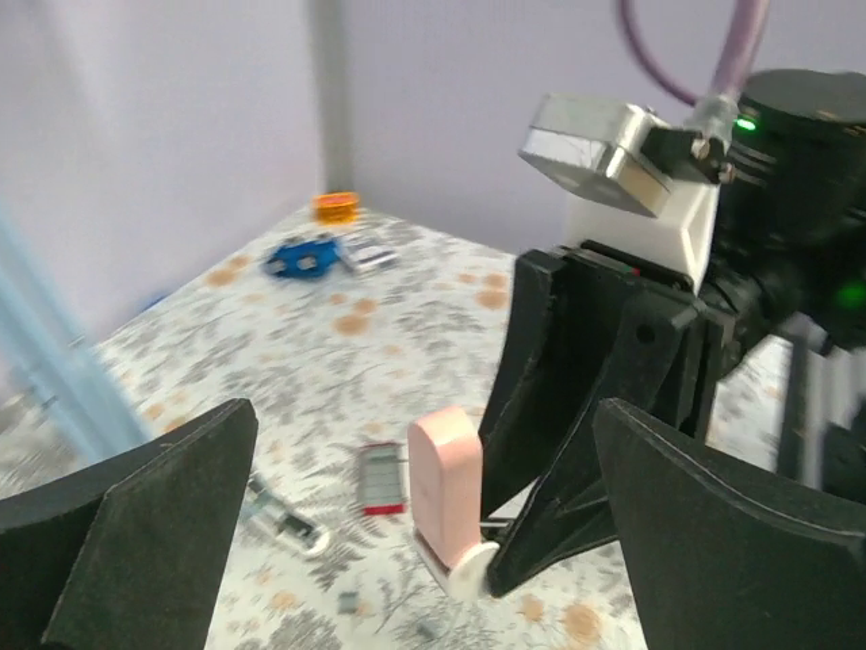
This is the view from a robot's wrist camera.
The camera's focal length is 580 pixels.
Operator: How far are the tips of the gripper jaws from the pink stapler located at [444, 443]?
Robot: 31 millimeters
